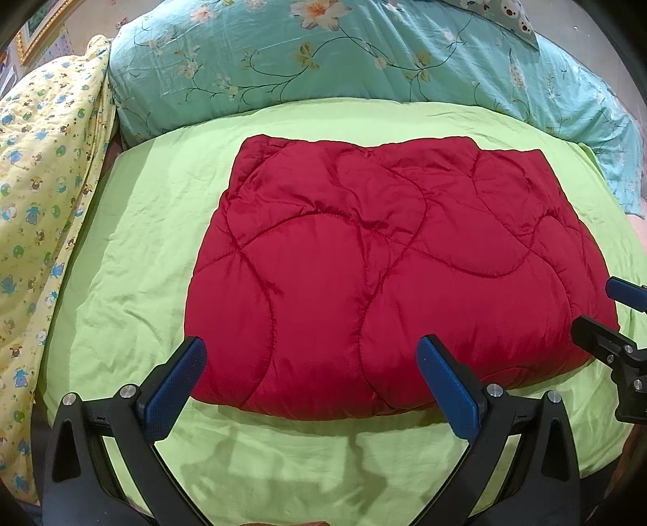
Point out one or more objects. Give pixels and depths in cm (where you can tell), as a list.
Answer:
- folded red quilted garment [387, 275]: 17.3 cm
- lime green bedsheet [134, 259]: 32.0 cm
- yellow cartoon-print blanket [41, 182]
- teal floral duvet [323, 68]: 39.6 cm

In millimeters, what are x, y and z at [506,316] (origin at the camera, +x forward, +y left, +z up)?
(137, -138, -35)

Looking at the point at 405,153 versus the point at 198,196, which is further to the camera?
the point at 198,196

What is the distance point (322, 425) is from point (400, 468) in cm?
8.8

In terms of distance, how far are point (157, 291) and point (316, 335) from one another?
0.24 meters

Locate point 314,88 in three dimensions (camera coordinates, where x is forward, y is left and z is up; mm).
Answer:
(435, -4, 377)

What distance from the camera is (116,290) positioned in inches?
11.38

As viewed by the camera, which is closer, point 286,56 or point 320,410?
point 320,410

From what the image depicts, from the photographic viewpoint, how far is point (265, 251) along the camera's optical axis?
19.7cm

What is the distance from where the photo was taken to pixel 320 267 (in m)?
0.18

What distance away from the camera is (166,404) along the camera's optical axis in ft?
0.21

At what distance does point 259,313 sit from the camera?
17.2 centimetres

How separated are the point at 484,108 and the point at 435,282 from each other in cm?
57.3

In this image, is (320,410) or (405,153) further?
(405,153)

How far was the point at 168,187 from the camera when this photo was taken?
39.2 centimetres

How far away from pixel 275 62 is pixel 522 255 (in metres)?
0.53

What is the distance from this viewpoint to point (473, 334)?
13.6 cm

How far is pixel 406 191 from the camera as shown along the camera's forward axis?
8.54 inches
